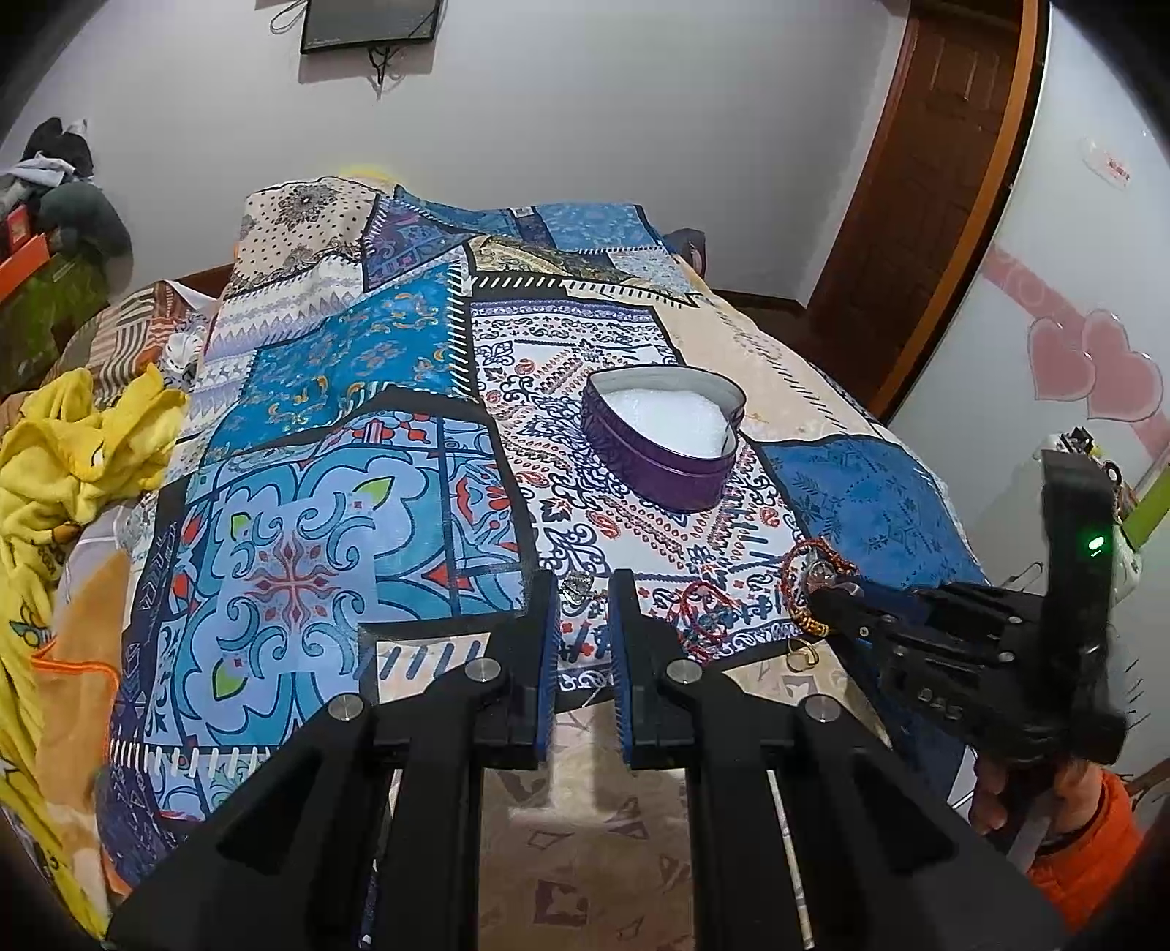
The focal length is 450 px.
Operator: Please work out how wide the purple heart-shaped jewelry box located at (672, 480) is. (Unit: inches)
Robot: roughly 3.6 in
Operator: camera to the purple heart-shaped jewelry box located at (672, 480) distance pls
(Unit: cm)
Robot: roughly 22.7 cm
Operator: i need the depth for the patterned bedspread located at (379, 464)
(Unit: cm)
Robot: roughly 18.3 cm
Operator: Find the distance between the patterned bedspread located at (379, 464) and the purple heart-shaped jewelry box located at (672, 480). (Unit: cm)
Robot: roughly 14.2 cm
